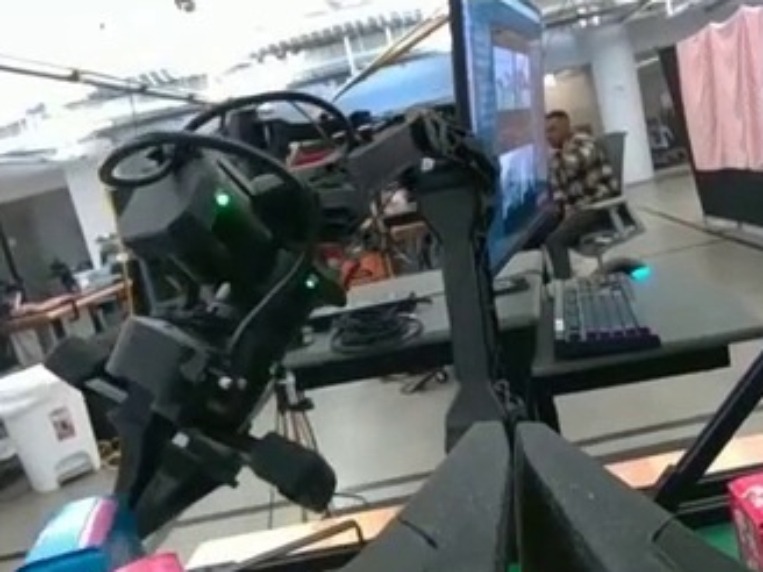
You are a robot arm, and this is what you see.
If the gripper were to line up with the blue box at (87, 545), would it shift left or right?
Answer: Left
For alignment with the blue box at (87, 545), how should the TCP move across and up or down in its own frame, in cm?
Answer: Left 18.1cm, down 16.7cm
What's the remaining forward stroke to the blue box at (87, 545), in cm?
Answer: 20.4cm
